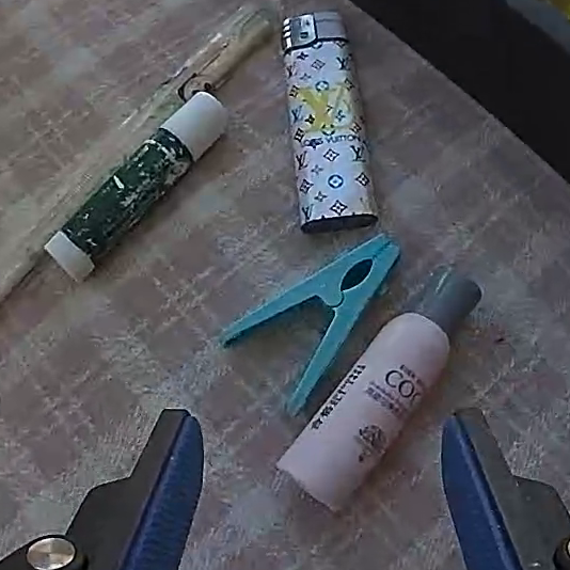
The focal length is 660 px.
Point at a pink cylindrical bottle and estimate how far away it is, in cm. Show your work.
Pixel: (375, 395)
Edges: (355, 361), (416, 409)
Apparent span = √((416 - 355)² + (409 - 361)²) = 78 px
Actual span ≈ 2.0 cm
Distance from the camera = focal length × actual span / apparent span = 660 × 2.0 / 78 = 16.9 cm
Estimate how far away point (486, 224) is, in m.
0.20
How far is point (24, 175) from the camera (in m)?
0.20
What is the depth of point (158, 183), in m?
0.19
